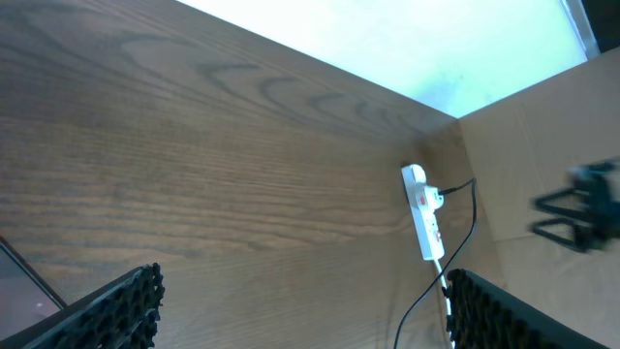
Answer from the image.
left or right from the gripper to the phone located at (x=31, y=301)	left
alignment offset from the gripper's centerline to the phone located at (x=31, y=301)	left 9 in, down 5 in
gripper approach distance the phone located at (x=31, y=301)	4 in
